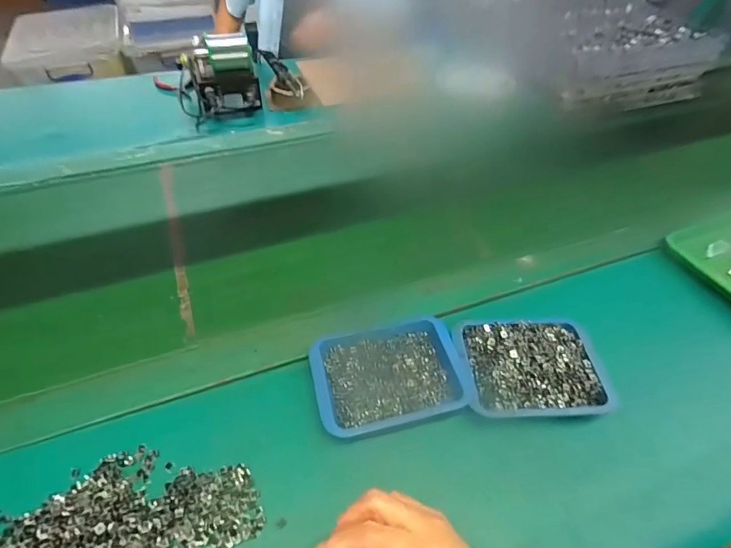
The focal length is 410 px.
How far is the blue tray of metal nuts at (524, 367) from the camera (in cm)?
44.8
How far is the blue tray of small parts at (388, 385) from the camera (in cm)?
44.9
